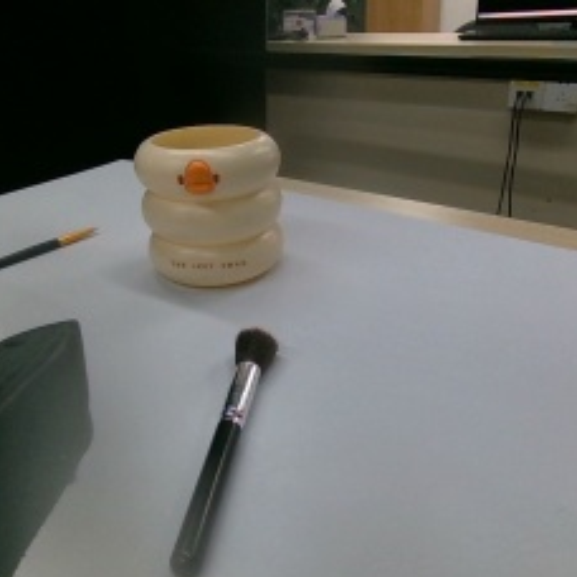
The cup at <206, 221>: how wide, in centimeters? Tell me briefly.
In reality, the cup at <206, 221> is 9.5 centimeters wide.
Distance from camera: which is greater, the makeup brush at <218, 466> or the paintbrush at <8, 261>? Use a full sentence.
Seen from the camera, of the makeup brush at <218, 466> and the paintbrush at <8, 261> the further one is the paintbrush.
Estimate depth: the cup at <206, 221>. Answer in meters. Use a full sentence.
Measured from the camera, the cup at <206, 221> is 0.365 meters away.
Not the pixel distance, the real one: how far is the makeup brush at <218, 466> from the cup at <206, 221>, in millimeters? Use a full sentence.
distance from the makeup brush at <218, 466> to the cup at <206, 221> is roughly 184 millimeters
